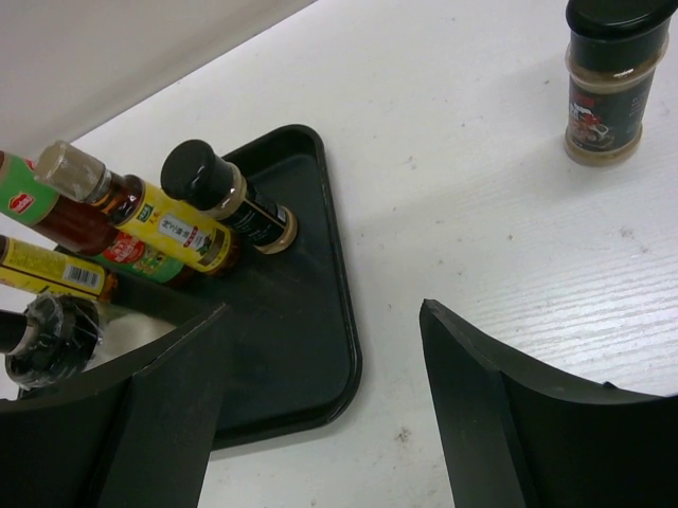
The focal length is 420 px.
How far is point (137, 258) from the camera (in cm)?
32.2
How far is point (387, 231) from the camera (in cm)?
29.9
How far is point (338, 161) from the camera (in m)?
0.343
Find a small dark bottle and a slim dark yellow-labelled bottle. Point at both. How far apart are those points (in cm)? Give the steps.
Small dark bottle: at (196, 177), depth: about 24.9 cm
Slim dark yellow-labelled bottle: at (132, 203), depth: about 26.9 cm
Offset across the image: about 5.0 cm
Depth offset = 26.9 - 24.9 = 2.0 cm
Straight-line distance = sqrt(offset across the image^2 + depth offset^2) = sqrt(5.0^2 + 2.0^2) = 5.4 cm
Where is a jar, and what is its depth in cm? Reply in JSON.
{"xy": [620, 37], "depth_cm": 16.8}
